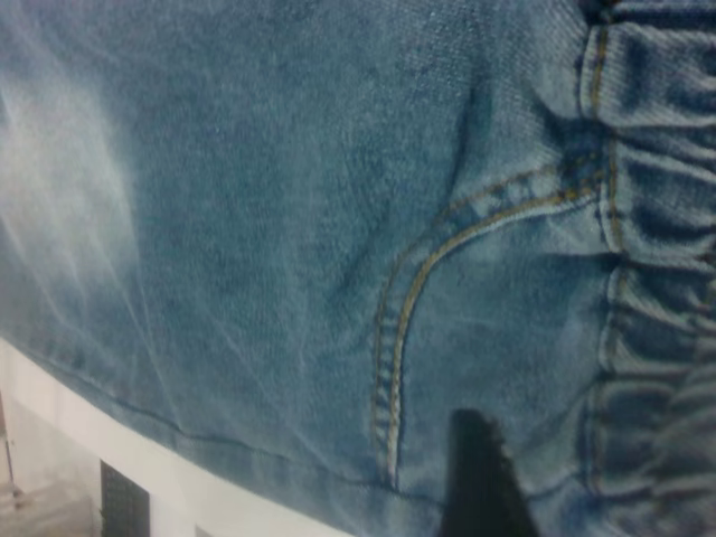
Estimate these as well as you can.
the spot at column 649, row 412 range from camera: 14.1 cm
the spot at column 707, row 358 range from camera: 13.0 cm
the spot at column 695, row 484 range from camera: 11.9 cm
